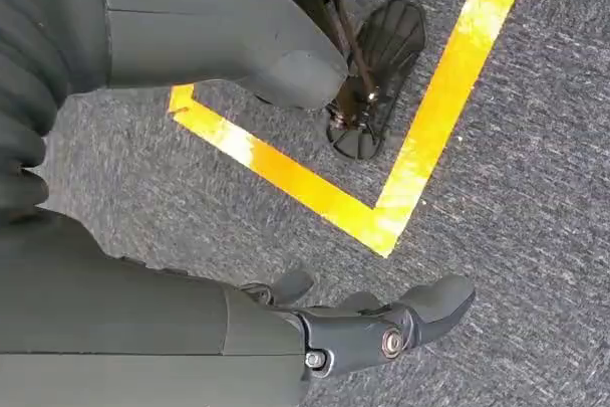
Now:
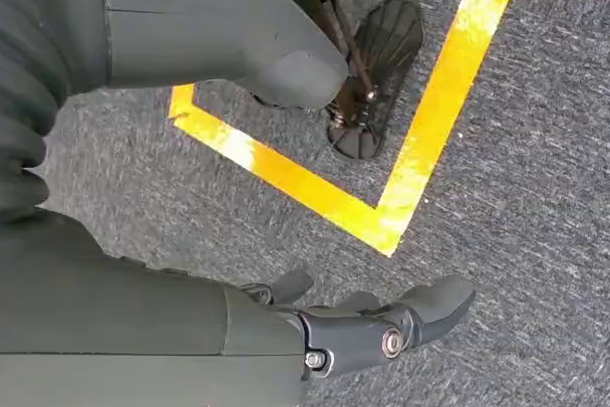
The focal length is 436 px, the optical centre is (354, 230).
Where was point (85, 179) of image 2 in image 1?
[83, 171]
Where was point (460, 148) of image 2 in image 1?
[459, 151]
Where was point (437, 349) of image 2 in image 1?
[431, 350]
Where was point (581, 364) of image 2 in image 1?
[573, 369]
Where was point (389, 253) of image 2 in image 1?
[386, 254]
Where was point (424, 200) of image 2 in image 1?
[422, 202]
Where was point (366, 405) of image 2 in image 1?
[359, 404]
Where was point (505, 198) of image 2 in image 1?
[502, 202]
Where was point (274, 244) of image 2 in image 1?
[271, 242]
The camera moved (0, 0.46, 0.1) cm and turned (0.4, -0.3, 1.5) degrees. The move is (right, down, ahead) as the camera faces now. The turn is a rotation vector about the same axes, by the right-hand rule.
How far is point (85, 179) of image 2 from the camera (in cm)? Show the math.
Match in image 1: (83, 171)
Lens distortion: small
Corrected for the turn = (83, 171) rotated by (-0.4, 0.3, -1.5) degrees = (85, 181)
Parallax in y = 181 − 179 = 2 px, too small to triangulate
Estimated depth ≈ 107.7 cm
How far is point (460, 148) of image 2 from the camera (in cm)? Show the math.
Match in image 1: (459, 151)
Lens distortion: small
Corrected for the turn = (459, 151) rotated by (-0.4, 0.3, -1.5) degrees = (459, 151)
Parallax in y = 151 − 148 = 3 px, too small to triangulate
Estimated depth ≈ 59.5 cm
